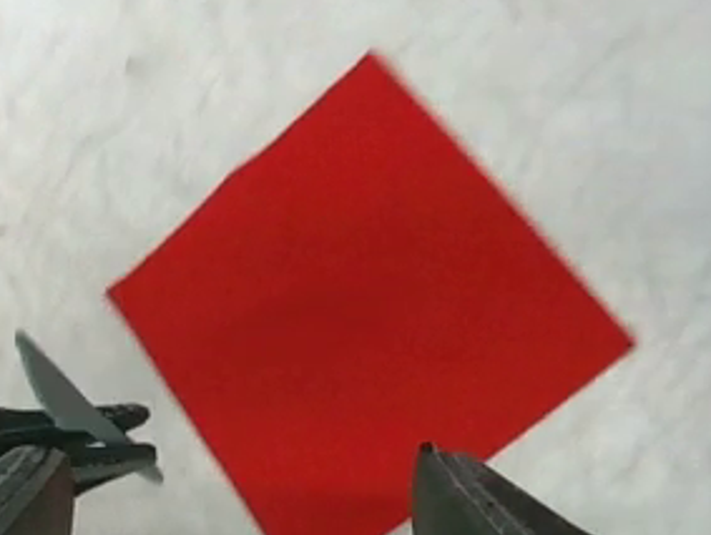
Q1. Which sits in front relative to the camera, the surface at (501, 503) or the surface at (91, 450)?
A1. The surface at (501, 503).

Q2. What distance is there between the surface at (571, 375) and the surface at (91, 450)?
A2. Approximately 24.4 centimeters.

Q3. Estimate how far from the lens the surface at (76, 38) is.
A3. Approximately 59.7 centimeters.

Q4. What's the range from the camera to the surface at (445, 64)?
A4. Approximately 51.3 centimeters.

